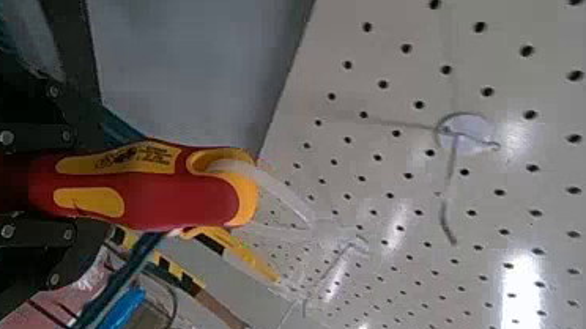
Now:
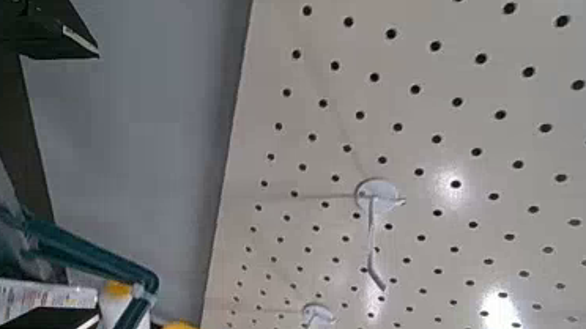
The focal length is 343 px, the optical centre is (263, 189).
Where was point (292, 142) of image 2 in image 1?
[379, 50]
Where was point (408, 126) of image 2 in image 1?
[542, 52]
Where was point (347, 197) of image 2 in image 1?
[426, 130]
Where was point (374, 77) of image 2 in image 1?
out of view
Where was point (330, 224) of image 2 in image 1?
[395, 156]
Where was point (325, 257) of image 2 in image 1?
[379, 190]
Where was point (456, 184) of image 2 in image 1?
[573, 139]
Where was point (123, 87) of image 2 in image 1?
out of view
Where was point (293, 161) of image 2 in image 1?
[374, 75]
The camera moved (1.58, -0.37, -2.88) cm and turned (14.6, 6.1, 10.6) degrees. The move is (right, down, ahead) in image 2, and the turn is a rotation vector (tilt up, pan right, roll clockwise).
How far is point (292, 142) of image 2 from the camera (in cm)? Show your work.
Same point in image 1: (379, 50)
Lens distortion: small
Without the rotation = (379, 50) rotated by (-14.6, -6.1, -10.6) degrees = (316, 132)
Parallax in x = 316 - 292 = 24 px
Pixels from centre = 316 - 263 = 53 px
Depth = (focal length * move right - pixels from centre * move ahead) / parallax = (343 * 1.58 - 53 * (-2.88)) / 24 = (541.94 - (-152.64)) / 24 = 694.58 / 24 = 28.9 cm
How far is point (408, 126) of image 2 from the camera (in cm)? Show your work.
Same point in image 1: (542, 52)
Lens distortion: small
Without the rotation = (542, 52) rotated by (-14.6, -6.1, -10.6) degrees = (451, 113)
Parallax in x = 451 - 408 = 43 px
Pixels from centre = 451 - 263 = 188 px
Depth = (focal length * move right - pixels from centre * move ahead) / parallax = (343 * 1.58 - 188 * (-2.88)) / 43 = (541.94 - (-541.44)) / 43 = 1083.38 / 43 = 25.2 cm
